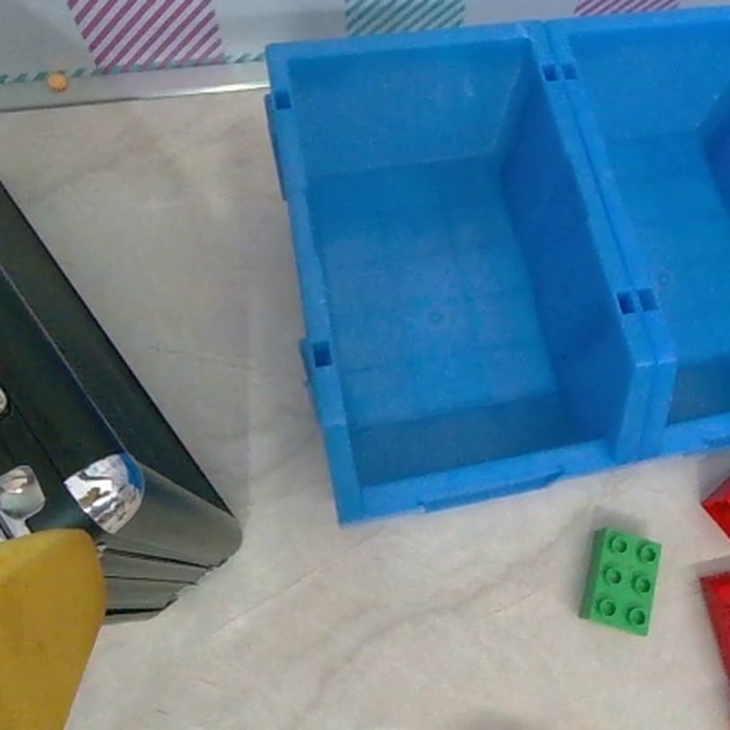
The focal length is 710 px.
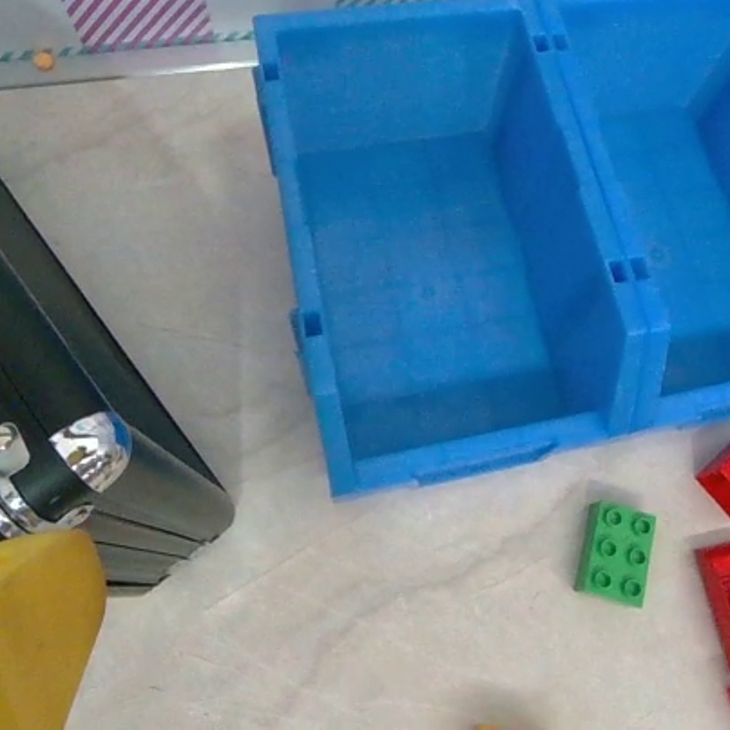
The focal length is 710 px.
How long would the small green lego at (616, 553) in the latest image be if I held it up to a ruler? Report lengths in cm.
About 5.0 centimetres.
